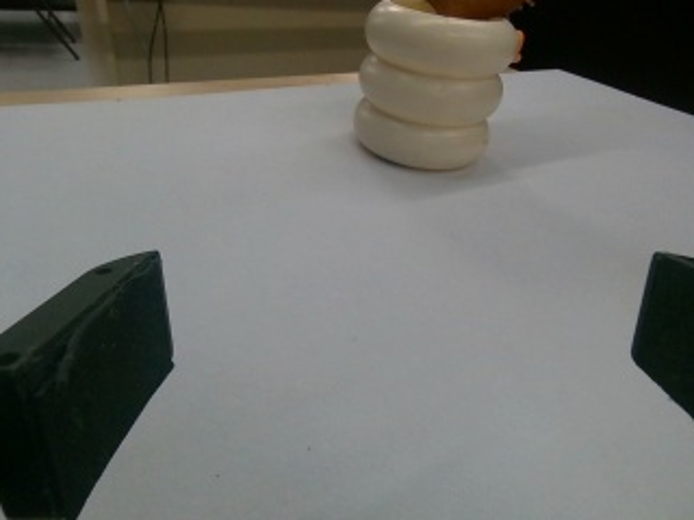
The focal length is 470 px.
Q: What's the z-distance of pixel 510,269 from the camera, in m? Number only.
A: 0.256
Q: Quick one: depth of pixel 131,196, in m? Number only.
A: 0.272
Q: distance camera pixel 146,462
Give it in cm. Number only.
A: 14.7
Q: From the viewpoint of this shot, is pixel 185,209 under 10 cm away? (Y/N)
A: N.
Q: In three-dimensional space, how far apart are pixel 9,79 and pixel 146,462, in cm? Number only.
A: 299.8
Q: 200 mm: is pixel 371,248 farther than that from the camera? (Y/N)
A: Y.
